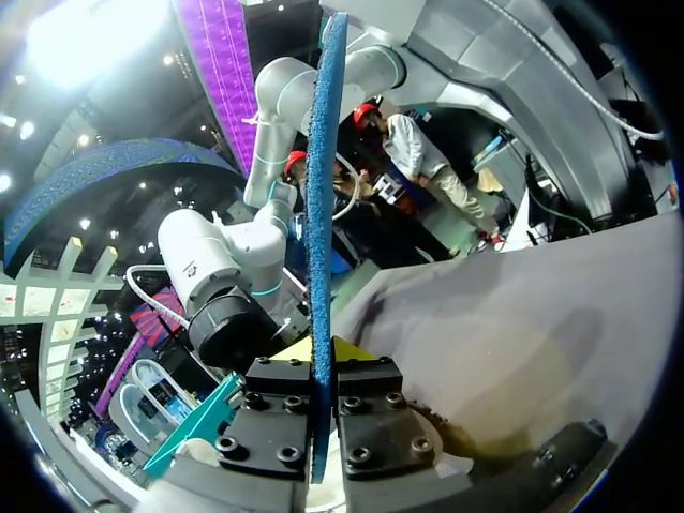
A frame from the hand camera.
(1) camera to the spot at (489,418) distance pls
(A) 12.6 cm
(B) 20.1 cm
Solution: A
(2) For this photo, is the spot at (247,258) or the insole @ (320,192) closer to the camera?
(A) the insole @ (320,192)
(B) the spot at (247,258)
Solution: A
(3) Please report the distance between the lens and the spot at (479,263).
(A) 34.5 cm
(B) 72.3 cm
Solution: A
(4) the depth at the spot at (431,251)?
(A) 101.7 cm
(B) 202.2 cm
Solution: B
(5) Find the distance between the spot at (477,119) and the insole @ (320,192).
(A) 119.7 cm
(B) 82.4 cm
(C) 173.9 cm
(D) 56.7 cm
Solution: A
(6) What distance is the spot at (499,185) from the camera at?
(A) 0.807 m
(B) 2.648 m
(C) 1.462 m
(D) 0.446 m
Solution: C
